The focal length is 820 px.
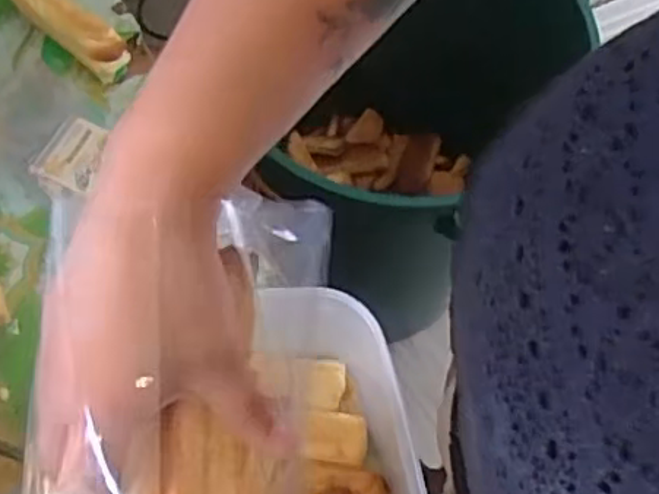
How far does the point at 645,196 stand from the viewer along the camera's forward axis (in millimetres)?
217

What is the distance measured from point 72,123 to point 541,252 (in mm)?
644

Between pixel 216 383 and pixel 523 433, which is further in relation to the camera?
pixel 216 383

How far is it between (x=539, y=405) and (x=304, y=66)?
0.478 feet

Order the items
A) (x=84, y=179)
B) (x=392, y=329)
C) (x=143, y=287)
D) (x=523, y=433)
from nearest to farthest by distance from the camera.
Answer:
(x=523, y=433) < (x=143, y=287) < (x=84, y=179) < (x=392, y=329)

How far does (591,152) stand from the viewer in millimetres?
234

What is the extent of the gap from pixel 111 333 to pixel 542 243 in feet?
0.463

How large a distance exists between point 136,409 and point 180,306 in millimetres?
40

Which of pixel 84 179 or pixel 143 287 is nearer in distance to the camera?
pixel 143 287

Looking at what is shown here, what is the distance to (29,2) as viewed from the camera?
80.1cm

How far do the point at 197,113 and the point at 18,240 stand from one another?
0.522 meters

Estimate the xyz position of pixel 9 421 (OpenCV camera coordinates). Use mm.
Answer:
(-274, 149, 675)

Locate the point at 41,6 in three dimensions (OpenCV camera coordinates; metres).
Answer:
(-0.283, -0.236, 0.793)

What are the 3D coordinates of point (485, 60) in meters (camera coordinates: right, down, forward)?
(0.241, -0.290, 1.325)

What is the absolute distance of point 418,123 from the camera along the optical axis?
4.544ft

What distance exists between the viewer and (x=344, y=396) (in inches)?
26.44

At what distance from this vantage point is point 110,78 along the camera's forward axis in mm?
806

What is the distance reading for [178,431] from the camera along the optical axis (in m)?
0.291

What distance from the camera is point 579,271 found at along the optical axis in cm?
22.8

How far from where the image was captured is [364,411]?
66.5 centimetres

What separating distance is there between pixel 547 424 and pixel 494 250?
57 millimetres

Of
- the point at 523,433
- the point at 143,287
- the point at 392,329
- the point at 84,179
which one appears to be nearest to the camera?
the point at 523,433
